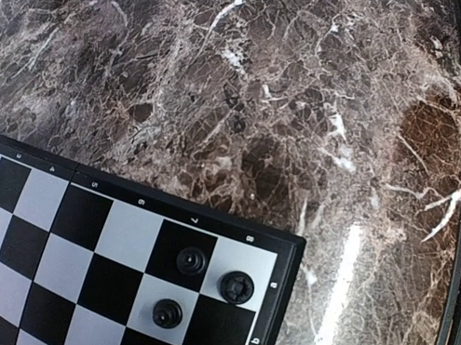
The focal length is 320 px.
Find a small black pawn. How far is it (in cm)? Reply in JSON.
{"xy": [236, 286], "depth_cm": 15.8}
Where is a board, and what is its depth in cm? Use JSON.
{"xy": [68, 246], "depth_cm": 16.4}
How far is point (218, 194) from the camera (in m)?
0.193
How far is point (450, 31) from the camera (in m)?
0.248
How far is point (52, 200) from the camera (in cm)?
17.1
